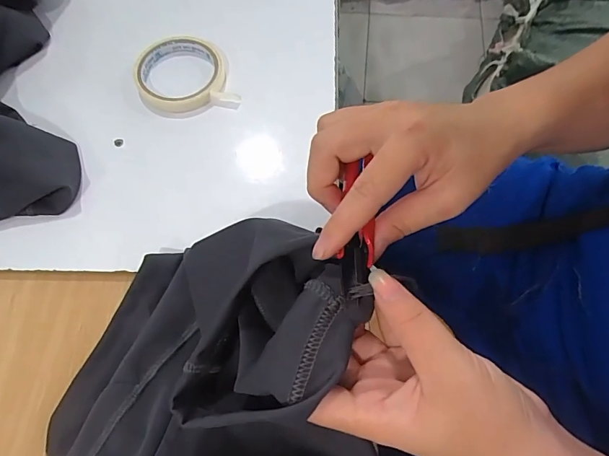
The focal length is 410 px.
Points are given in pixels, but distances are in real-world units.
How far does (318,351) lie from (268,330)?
0.195 ft

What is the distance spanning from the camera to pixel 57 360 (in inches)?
13.15

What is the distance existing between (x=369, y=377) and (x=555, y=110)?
0.203 metres

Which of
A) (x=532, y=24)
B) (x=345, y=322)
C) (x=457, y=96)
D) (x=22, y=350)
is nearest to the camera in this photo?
(x=345, y=322)

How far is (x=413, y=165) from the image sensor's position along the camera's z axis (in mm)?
214

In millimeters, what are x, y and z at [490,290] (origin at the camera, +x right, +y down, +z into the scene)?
(162, 54, 355)

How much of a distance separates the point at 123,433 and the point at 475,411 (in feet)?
0.729

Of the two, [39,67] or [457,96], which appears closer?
[39,67]

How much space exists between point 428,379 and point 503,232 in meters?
0.228

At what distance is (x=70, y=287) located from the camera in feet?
1.169

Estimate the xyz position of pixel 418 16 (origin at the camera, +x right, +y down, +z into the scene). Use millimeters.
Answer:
(421, -778, 1500)

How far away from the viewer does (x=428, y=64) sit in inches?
56.76

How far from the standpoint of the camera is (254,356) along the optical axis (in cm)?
24.1

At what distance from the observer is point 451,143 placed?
21.6cm

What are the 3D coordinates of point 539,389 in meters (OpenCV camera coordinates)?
(0.166, 0.114, 0.287)

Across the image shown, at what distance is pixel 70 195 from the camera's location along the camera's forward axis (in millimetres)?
365

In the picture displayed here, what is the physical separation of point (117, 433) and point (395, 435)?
0.189 m

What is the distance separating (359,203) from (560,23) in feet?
3.294

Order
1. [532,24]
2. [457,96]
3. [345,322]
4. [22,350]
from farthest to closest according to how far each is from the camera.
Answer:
[457,96] → [532,24] → [22,350] → [345,322]

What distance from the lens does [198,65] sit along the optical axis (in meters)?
0.440

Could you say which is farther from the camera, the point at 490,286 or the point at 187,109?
the point at 187,109

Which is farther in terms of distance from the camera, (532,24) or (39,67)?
(532,24)

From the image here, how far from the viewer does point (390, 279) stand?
0.692ft
